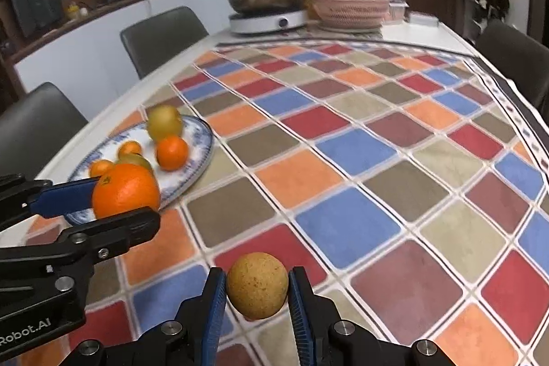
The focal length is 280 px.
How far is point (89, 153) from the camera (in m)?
0.399
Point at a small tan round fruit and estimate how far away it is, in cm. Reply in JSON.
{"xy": [256, 277], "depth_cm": 10.7}
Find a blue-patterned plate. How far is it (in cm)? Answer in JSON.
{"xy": [196, 132], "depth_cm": 34.5}
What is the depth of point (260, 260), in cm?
11.3
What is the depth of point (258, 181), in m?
0.276
